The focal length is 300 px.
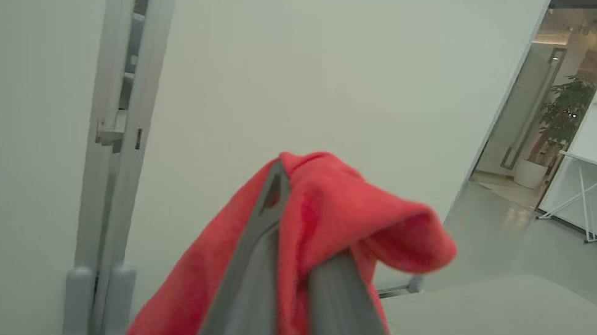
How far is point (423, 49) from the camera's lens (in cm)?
63.5

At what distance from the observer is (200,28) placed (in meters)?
0.422

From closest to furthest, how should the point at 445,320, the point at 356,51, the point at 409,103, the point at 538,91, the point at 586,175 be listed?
the point at 445,320
the point at 356,51
the point at 409,103
the point at 586,175
the point at 538,91

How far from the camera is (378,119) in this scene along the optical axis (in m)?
0.661

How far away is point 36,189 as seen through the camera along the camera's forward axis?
408 millimetres

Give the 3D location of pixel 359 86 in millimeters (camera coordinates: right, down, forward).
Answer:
(122, -162, 599)

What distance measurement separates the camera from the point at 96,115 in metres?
0.409

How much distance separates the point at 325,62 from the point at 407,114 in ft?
0.866

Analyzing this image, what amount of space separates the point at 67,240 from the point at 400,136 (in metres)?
0.686

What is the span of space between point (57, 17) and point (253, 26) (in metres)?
0.260

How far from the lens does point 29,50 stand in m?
0.341

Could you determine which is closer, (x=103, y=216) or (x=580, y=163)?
(x=103, y=216)

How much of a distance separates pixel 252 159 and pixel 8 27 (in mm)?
385

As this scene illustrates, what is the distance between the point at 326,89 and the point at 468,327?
0.438 m

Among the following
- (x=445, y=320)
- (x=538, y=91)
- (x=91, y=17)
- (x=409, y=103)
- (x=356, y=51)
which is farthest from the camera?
(x=538, y=91)

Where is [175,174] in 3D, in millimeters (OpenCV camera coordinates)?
(-206, 12, 497)

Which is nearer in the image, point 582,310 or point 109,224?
point 109,224

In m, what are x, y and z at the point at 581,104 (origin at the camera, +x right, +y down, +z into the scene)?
(3.014, -0.673, 3.201)

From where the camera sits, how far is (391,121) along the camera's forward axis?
68.1 cm

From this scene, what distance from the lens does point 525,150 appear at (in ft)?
12.266

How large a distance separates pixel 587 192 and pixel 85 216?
3.455 m

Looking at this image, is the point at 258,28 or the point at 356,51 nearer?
the point at 258,28

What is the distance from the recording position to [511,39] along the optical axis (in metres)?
0.764
